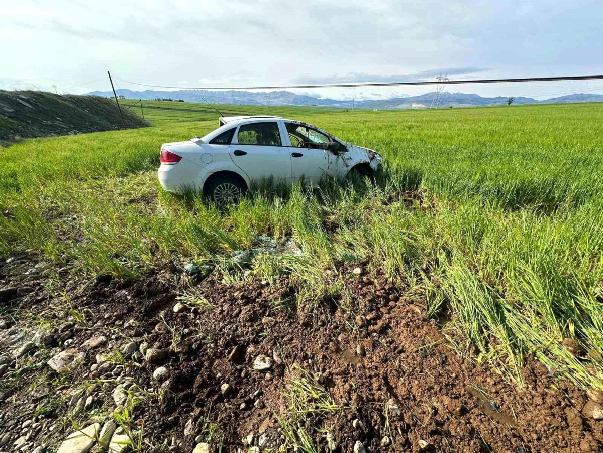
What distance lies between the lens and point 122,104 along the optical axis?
2302 inches

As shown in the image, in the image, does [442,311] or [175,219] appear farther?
[175,219]

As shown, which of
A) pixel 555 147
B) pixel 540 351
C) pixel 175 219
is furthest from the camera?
pixel 555 147

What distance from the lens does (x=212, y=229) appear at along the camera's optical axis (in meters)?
3.56

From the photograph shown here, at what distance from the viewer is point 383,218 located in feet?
12.5

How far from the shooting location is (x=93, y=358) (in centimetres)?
202

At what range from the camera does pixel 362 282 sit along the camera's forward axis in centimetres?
270

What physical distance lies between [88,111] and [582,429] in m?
50.5

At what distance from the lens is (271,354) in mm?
2037

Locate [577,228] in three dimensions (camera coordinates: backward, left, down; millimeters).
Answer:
(-2746, -2887, 24)

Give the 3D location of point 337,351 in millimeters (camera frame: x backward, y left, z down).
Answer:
(-2043, -280, 973)

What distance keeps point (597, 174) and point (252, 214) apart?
6053 millimetres

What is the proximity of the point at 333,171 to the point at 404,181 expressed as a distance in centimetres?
151

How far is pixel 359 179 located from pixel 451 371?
4372mm

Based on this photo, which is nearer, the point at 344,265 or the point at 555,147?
the point at 344,265

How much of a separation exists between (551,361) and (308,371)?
1.68 meters

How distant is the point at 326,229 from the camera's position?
388 centimetres

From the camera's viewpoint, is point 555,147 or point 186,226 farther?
point 555,147

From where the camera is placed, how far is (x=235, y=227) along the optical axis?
400 cm

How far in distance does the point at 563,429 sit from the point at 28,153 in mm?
17077

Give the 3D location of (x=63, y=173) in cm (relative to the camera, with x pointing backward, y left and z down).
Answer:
(-743, 674, -149)

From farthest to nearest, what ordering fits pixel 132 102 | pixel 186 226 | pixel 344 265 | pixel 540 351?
1. pixel 132 102
2. pixel 186 226
3. pixel 344 265
4. pixel 540 351

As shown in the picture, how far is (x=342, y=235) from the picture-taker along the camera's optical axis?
3.57 metres
